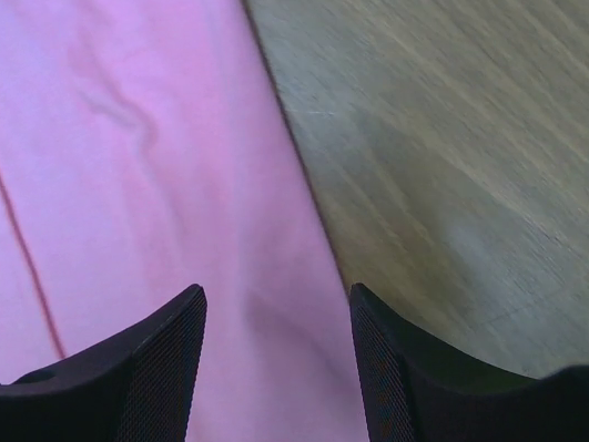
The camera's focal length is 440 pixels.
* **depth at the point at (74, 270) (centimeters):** 20.9
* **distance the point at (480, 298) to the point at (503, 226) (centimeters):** 2.9
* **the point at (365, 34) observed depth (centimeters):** 17.6
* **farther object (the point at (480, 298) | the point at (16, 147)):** point at (16, 147)
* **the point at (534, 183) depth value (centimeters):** 16.5
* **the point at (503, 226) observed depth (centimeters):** 16.8
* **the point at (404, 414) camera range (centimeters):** 7.9
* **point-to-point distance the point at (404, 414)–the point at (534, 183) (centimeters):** 12.1
